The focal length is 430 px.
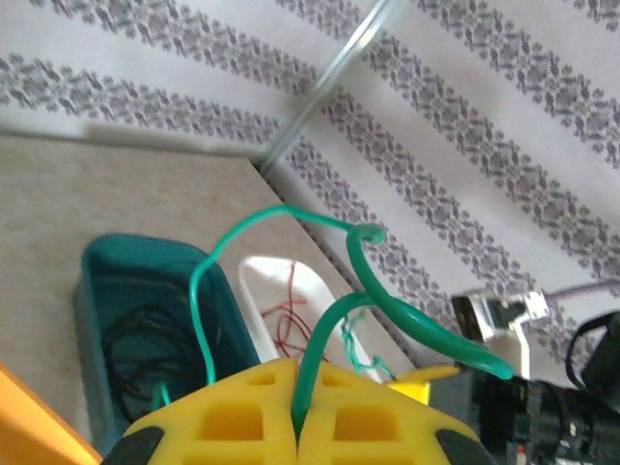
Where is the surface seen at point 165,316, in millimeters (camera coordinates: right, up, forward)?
(-165, -96, 488)

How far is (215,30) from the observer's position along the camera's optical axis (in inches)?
25.03

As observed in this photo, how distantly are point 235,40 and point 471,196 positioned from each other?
1.574 feet

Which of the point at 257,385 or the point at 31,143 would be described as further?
the point at 31,143

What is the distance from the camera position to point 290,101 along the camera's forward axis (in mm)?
890

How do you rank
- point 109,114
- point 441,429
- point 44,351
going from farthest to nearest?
point 109,114
point 44,351
point 441,429

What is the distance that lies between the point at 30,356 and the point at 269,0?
1.904ft

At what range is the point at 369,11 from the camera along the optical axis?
0.816m

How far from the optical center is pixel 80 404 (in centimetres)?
36.8

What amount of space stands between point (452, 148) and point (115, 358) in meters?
0.637

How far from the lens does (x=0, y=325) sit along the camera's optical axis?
36.9 centimetres

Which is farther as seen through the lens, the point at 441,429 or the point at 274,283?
the point at 274,283

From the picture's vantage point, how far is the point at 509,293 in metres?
0.748

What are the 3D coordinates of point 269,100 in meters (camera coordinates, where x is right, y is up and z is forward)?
(-0.080, 0.261, 0.844)

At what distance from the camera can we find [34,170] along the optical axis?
51.8 cm

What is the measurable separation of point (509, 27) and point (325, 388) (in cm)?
80.0

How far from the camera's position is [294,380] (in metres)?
0.081

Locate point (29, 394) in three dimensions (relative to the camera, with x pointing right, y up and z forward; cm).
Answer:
(-19.1, -11.0, 28.6)

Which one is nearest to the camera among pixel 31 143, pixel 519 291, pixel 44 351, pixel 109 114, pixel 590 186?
pixel 44 351

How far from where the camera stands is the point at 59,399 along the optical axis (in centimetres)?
35.9

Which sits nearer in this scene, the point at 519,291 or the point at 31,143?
the point at 31,143

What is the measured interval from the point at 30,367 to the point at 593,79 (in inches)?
31.87
